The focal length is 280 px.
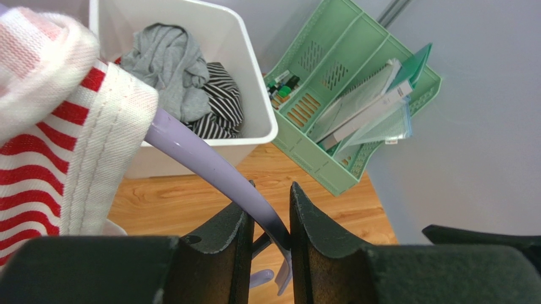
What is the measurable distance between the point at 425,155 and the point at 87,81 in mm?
726

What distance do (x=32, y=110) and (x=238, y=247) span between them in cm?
6.5

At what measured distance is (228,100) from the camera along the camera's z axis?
51.1 cm

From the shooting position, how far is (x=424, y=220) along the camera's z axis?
0.665 meters

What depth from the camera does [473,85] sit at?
57.8cm

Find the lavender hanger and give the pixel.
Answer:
(209, 168)

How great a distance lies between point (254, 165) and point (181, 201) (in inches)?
7.18

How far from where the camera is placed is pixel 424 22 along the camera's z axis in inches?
26.18

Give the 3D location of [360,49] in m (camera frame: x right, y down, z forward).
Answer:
(0.216, -0.263, 0.683)

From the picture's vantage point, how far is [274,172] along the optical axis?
64.2 centimetres

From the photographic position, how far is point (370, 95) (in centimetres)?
55.8

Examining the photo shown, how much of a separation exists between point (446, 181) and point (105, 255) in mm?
723

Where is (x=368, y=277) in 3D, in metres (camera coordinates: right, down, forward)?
(0.014, 0.018, 0.039)

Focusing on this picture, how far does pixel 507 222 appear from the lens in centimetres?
53.0

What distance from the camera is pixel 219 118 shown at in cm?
51.5

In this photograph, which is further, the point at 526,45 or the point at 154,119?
the point at 526,45

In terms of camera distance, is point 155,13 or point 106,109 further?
point 155,13

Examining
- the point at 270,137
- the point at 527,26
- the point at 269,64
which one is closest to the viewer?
the point at 270,137
